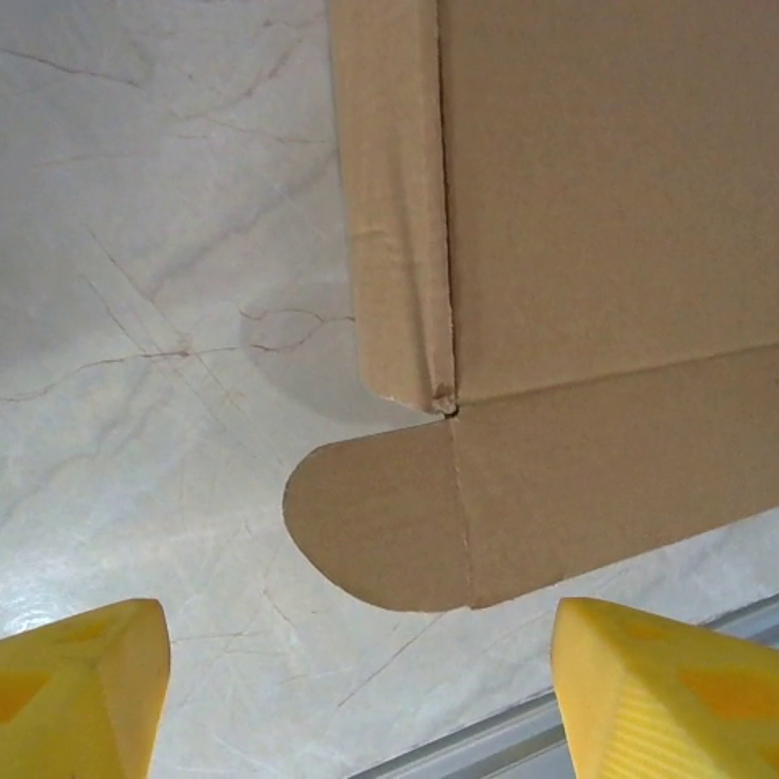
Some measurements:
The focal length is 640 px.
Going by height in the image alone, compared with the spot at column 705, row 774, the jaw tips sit higher.
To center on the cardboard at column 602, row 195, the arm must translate right.
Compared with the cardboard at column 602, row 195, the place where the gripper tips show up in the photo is lower.
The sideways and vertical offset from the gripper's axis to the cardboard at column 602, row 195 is 6.0 cm to the right and 4.7 cm up.
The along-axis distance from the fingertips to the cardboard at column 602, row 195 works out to 9.2 cm.
